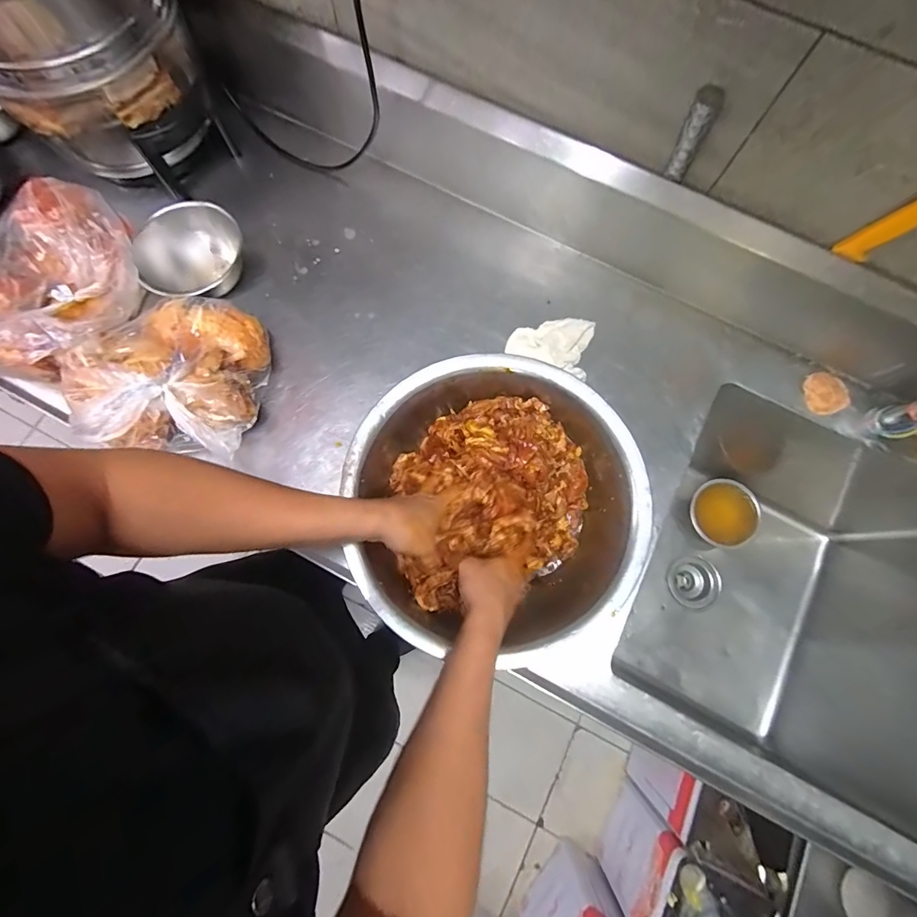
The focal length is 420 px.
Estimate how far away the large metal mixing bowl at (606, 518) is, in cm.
57.5
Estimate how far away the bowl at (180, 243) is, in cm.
68.7
